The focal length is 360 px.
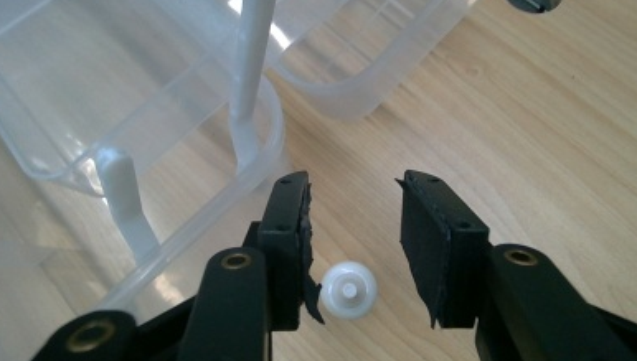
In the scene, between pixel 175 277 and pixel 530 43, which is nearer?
pixel 175 277

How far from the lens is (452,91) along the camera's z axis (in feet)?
0.893

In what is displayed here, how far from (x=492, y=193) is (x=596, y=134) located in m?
0.093

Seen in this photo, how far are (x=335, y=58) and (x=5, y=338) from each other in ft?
0.996

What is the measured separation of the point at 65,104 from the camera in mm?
289

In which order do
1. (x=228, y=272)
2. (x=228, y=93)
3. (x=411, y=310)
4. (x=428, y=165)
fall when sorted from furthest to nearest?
(x=228, y=93)
(x=428, y=165)
(x=411, y=310)
(x=228, y=272)

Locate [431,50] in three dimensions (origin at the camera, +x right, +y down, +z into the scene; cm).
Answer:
(9.1, -10.5, 28.3)

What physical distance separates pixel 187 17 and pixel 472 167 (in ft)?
0.864

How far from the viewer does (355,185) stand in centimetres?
25.7

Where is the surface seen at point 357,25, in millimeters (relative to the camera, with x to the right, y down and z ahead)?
(32, -128, 293)

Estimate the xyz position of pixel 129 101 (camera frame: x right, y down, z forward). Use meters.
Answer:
(-0.150, -0.063, 0.286)

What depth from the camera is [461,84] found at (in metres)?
0.273

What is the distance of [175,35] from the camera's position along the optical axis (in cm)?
30.1

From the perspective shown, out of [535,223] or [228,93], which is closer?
[535,223]

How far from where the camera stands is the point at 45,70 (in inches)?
11.77

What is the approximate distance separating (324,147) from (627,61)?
246mm

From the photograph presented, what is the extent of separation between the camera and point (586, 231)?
240 mm

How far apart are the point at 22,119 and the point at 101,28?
9.8 centimetres

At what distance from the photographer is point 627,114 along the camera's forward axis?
25.9cm

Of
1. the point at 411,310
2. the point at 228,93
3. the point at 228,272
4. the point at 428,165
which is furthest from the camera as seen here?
the point at 228,93

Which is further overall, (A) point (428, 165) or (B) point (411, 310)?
(A) point (428, 165)

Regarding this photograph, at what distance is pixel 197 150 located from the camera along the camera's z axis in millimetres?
270
